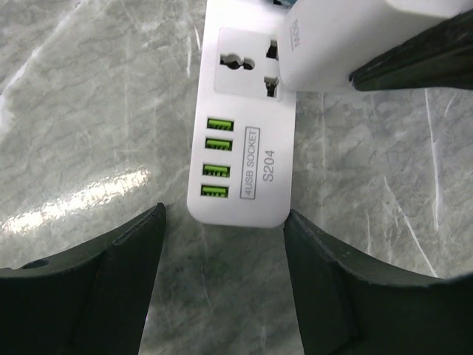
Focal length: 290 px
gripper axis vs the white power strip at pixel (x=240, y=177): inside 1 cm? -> no
